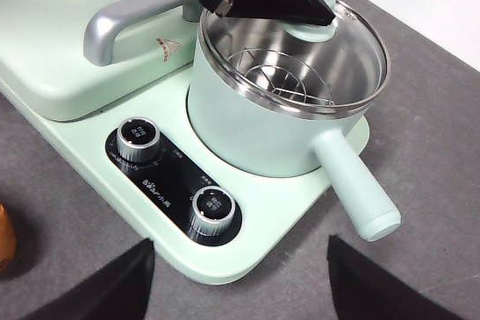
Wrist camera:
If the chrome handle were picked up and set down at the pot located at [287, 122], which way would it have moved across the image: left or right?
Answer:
right
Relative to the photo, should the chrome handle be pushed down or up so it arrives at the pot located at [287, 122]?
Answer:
down
